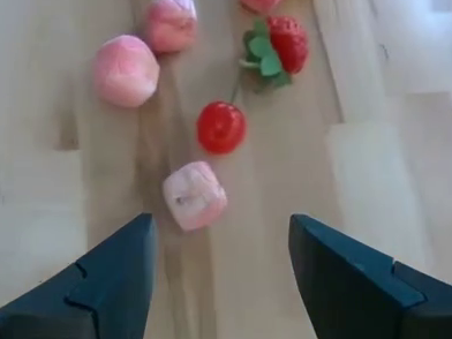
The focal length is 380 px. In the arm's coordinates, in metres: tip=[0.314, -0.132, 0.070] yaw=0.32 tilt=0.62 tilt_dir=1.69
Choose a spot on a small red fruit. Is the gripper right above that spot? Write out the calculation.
Small red fruit: pixel (288, 39)
Where the gripper would land: (196, 242)
Error right in the image ≈ 0.042 m
Error up in the image ≈ 0.098 m
Image right, in the arm's axes = (cos(yaw), sin(yaw)) = (cos(0.32), sin(0.32)) = (0.949, 0.315)
Image up, in the arm's axes = (-sin(yaw), cos(yaw)) = (-0.315, 0.949)
Move = error right × image right + error up × image up = 0.042 × (0.949, 0.315) + 0.098 × (-0.315, 0.949) = (0.009, 0.106) m
Target = tip + move = (0.314, -0.132) + (0.009, 0.106) = (0.323, -0.026) m
Length of the move = √(0.009² + 0.106²) = 0.106 m
Lined up (within 0.02 m)? 0.106 ≥ 0.02, so no
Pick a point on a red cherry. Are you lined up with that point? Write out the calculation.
Red cherry: pixel (219, 125)
Where the gripper would land: (196, 242)
Error right in the image ≈ 0.008 m
Error up in the image ≈ 0.054 m
Image right, in the arm's axes = (cos(yaw), sin(yaw)) = (cos(0.32), sin(0.32)) = (0.949, 0.315)
Image up, in the arm's axes = (-sin(yaw), cos(yaw)) = (-0.315, 0.949)
Move = error right × image right + error up × image up = 0.008 × (0.949, 0.315) + 0.054 × (-0.315, 0.949) = (-0.009, 0.054) m
Target = tip + move = (0.314, -0.132) + (-0.009, 0.054) = (0.305, -0.078) m
Length of the move = √((-0.009)² + 0.054²) = 0.055 m
Lined up (within 0.02 m)? 0.055 ≥ 0.02, so no
